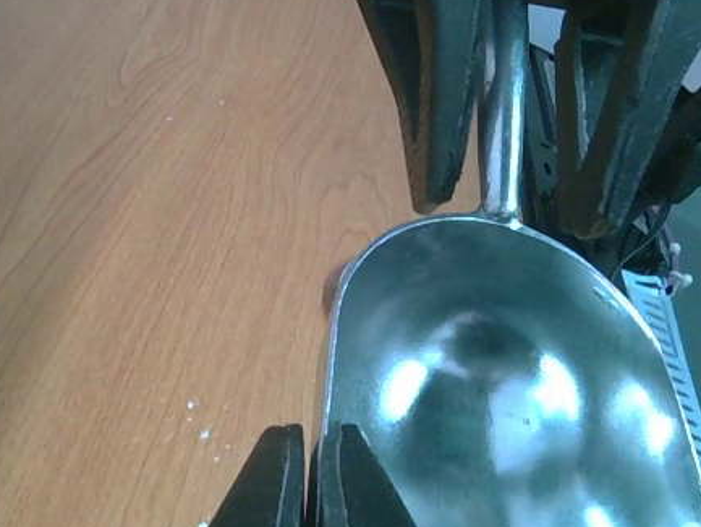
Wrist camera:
The depth at the surface at [237, 101] is 45.5 cm.
The depth at the surface at [680, 501] is 10.6 cm.
The depth at the surface at [361, 99] is 52.7 cm.
The depth at the surface at [397, 20] is 15.5 cm.
The depth at the surface at [337, 33] is 58.1 cm.
The depth at the surface at [674, 219] is 61.7 cm.
The 3D distance between the surface at [237, 101] and the surface at [337, 33] comes to 17.3 cm.
Seen from the camera, the surface at [604, 197] lies at a depth of 13.3 cm.
